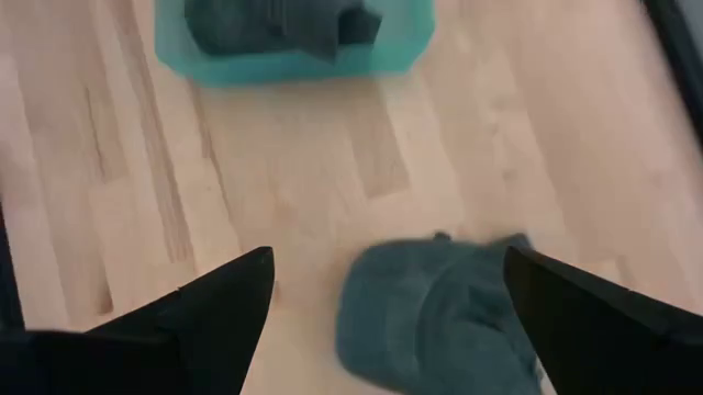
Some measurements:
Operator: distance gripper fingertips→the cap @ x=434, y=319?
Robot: Around 23.3 centimetres to the cap @ x=434, y=319.
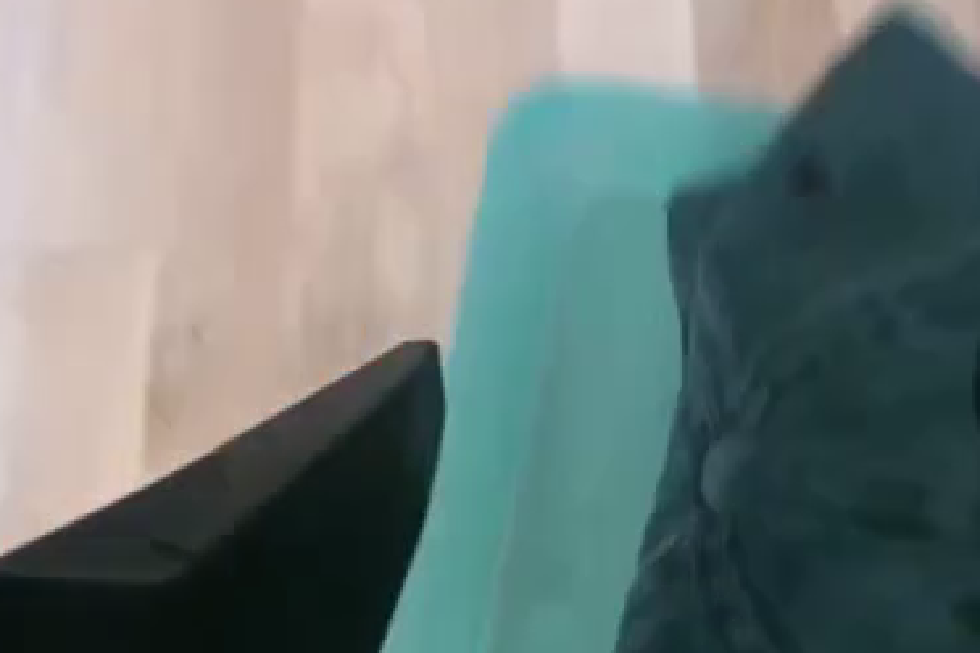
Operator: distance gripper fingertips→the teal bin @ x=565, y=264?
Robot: Around 16.9 centimetres to the teal bin @ x=565, y=264.
